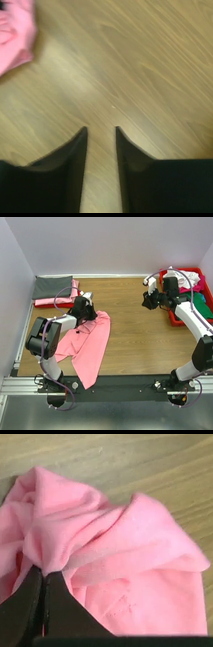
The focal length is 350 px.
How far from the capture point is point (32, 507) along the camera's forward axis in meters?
0.156

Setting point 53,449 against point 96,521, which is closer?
point 96,521

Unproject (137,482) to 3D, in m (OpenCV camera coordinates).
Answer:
(0.018, -0.034, 0.207)

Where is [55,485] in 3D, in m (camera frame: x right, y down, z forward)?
(-0.023, -0.024, 0.153)

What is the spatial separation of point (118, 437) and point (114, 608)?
0.314ft

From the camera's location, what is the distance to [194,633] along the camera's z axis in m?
0.198

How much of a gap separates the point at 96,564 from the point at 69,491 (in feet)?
0.114

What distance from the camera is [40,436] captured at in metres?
0.177

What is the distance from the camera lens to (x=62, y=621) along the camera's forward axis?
86 millimetres

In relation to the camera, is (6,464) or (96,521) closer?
(96,521)

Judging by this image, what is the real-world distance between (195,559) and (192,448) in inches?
3.31

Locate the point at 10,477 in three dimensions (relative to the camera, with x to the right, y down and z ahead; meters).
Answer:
(-0.049, -0.032, 0.170)

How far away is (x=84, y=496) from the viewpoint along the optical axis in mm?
157

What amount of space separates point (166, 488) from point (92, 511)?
79mm

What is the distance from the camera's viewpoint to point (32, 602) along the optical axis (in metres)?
0.099

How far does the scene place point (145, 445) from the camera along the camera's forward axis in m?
0.209

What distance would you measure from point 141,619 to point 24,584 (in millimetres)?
88

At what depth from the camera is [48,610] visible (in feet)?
0.308

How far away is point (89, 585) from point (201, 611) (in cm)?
6.8

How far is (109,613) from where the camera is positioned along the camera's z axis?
17.8cm
